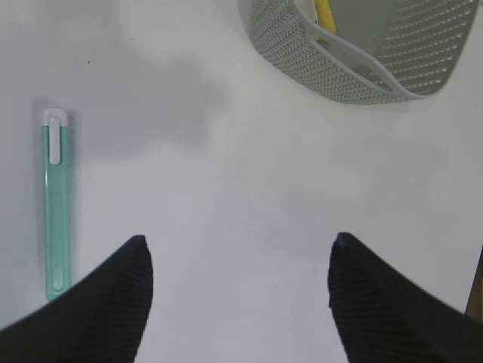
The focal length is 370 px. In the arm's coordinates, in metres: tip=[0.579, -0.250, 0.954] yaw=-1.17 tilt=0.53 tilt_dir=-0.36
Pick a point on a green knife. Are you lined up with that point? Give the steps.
Green knife: at (56, 205)
Going straight down, the gripper lands at: (151, 192)
Gap right in the picture ≈ -0.062 m
Gap up in the picture ≈ -0.004 m
Picture right, in the arm's axes = (cos(yaw), sin(yaw)) = (cos(-1.17), sin(-1.17)) = (0.390, -0.921)
Picture up, in the arm's axes = (-sin(yaw), cos(yaw)) = (0.921, 0.390)
Move = gap right × picture right + gap up × picture up = -0.062 × (0.390, -0.921) + (-0.004) × (0.921, 0.390) = (-0.028, 0.056) m
New position = tip + move = (0.579, -0.250) + (-0.028, 0.056) = (0.551, -0.194) m
Length of the move = √((-0.028)² + 0.056²) = 0.063 m
Lined up (within 0.02 m)? 0.063 ≥ 0.02, so no
